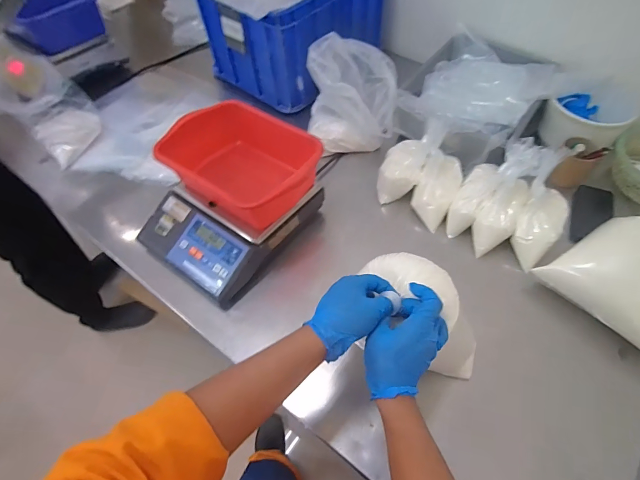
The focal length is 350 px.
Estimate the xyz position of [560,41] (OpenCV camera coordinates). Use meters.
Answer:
(0.702, -0.575, 0.998)

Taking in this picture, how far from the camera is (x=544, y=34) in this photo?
1.03 metres

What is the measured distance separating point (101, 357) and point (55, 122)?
3.823 feet

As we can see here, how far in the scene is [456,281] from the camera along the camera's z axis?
28.92 inches

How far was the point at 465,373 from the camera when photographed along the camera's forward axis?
579 millimetres

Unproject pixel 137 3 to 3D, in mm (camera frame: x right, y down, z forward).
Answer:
(-758, -991, 1595)

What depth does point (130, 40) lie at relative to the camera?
163.4 cm

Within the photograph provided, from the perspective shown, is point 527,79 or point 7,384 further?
point 7,384

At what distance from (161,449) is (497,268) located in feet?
2.20

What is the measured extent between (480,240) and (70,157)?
1.02m

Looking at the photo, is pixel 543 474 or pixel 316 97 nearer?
pixel 543 474

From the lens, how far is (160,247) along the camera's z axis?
0.75 meters

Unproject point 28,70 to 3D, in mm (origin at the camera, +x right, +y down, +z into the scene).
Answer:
(-786, -455, 1043)

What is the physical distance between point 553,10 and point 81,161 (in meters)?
1.36

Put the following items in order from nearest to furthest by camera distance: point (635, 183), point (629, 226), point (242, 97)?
point (629, 226) → point (635, 183) → point (242, 97)

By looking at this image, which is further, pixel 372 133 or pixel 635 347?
pixel 372 133

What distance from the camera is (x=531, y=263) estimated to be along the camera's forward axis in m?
0.68

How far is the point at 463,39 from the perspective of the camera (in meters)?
1.02

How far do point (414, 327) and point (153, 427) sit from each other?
0.938 ft

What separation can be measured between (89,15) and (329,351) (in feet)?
4.12

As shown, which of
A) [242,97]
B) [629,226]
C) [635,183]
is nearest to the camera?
[629,226]

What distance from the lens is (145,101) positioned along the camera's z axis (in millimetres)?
1106

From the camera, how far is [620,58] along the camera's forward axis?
2.832ft
